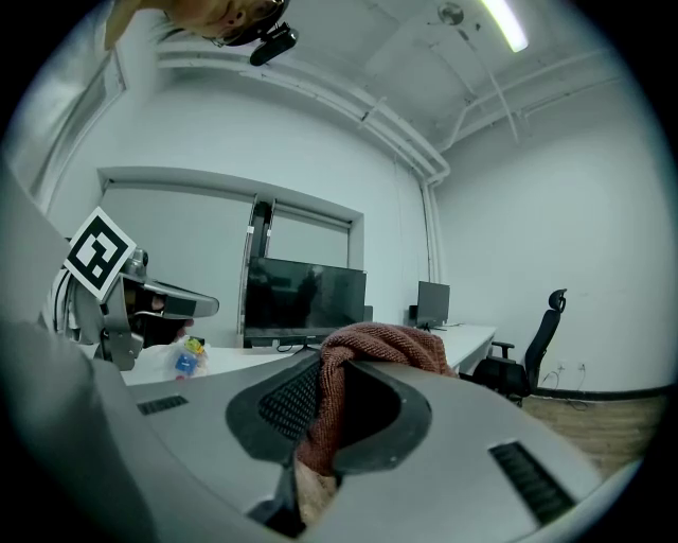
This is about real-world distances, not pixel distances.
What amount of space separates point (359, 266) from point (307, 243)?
46.0 centimetres

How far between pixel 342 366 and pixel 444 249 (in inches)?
96.51

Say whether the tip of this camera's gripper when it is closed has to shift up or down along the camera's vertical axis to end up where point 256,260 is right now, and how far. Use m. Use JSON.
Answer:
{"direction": "up", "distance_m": 0.113}

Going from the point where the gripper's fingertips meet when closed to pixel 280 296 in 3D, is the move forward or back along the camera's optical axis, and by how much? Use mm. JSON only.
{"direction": "forward", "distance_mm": 582}

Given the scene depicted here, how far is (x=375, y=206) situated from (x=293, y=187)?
78.4 centimetres

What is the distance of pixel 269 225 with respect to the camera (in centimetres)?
111.0

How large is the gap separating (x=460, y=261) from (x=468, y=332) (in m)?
0.989

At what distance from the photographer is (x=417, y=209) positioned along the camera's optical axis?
188.1 cm

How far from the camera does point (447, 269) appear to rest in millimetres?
1931

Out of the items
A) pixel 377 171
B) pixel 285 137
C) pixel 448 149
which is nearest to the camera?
pixel 285 137

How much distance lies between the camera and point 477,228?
1.607 m

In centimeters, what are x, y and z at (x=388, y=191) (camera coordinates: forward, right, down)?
(158.0, 56.0, -90.0)

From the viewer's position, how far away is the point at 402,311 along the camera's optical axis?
147.7cm

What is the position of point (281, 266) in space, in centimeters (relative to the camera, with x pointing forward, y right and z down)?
(69.7, -24.9, -3.4)

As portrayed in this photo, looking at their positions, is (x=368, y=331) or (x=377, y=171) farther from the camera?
(x=377, y=171)

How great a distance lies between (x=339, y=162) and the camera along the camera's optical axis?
49.96 inches

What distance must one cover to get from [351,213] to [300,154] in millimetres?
643

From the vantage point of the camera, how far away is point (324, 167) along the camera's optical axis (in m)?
1.180

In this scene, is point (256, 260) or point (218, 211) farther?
point (218, 211)

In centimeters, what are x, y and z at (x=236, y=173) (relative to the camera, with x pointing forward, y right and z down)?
(82.4, -63.7, -64.4)

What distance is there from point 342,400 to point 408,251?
5.758ft

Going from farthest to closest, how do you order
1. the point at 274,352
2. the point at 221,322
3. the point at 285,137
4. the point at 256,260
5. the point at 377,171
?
the point at 377,171, the point at 285,137, the point at 221,322, the point at 274,352, the point at 256,260

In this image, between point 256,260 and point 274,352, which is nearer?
point 256,260

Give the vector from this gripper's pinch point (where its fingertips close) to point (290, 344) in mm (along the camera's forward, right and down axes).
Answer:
(703, -241, 325)

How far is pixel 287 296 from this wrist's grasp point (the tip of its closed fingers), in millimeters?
636

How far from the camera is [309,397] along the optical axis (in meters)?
0.086

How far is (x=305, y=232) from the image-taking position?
1.257 m
